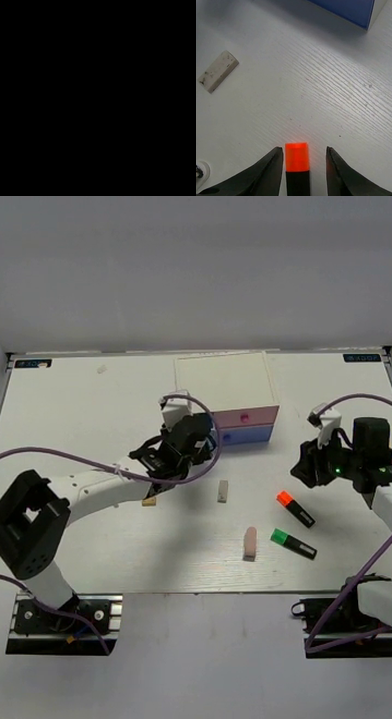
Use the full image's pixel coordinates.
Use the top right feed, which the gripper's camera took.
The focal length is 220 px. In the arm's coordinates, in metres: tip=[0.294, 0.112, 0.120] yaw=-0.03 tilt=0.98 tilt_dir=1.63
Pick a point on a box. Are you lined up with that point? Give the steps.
Box: at (349, 5)
Spot straight below the gripper: (320, 151)
Offset right in the picture ≈ 0.034 m
Offset up in the picture ≈ 0.154 m
Picture right, in the arm's axes = (cos(yaw), sin(yaw)) = (cos(-0.03), sin(-0.03)) = (1.000, -0.030)
Picture up, in the arm's axes = (-sin(yaw), cos(yaw)) = (0.030, 1.000)
Move = offset right × picture right + offset up × picture up = 0.034 × (1.000, -0.030) + 0.154 × (0.030, 1.000) = (0.039, 0.153) m
Target = tip + move = (0.294, 0.112) + (0.039, 0.153) = (0.333, 0.265) m
Distance to move = √(0.039² + 0.153²) = 0.158 m
Lined up (within 0.02 m)? 0.158 ≥ 0.02, so no
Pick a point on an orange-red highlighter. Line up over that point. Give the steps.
Orange-red highlighter: at (297, 188)
Spot straight below the gripper: (320, 151)
Offset right in the picture ≈ -0.024 m
Offset up in the picture ≈ -0.042 m
Picture right, in the arm's axes = (cos(yaw), sin(yaw)) = (cos(-0.03), sin(-0.03)) = (1.000, -0.030)
Picture up, in the arm's axes = (-sin(yaw), cos(yaw)) = (0.030, 1.000)
Move = offset right × picture right + offset up × picture up = -0.024 × (1.000, -0.030) + (-0.042) × (0.030, 1.000) = (-0.025, -0.041) m
Target = tip + move = (0.294, 0.112) + (-0.025, -0.041) = (0.269, 0.071) m
Distance to move = √((-0.025)² + (-0.041)²) = 0.048 m
Already lined up (within 0.02 m)? 0.048 ≥ 0.02, so no
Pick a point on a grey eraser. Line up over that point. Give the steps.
Grey eraser: at (218, 71)
Spot straight below the gripper: (320, 151)
Offset right in the picture ≈ -0.126 m
Offset up in the picture ≈ 0.096 m
Picture right, in the arm's axes = (cos(yaw), sin(yaw)) = (cos(-0.03), sin(-0.03)) = (1.000, -0.030)
Picture up, in the arm's axes = (-sin(yaw), cos(yaw)) = (0.030, 1.000)
Move = offset right × picture right + offset up × picture up = -0.126 × (1.000, -0.030) + 0.096 × (0.030, 1.000) = (-0.123, 0.100) m
Target = tip + move = (0.294, 0.112) + (-0.123, 0.100) = (0.171, 0.212) m
Distance to move = √((-0.123)² + 0.100²) = 0.159 m
Already lined up (within 0.02 m)? 0.159 ≥ 0.02, so no
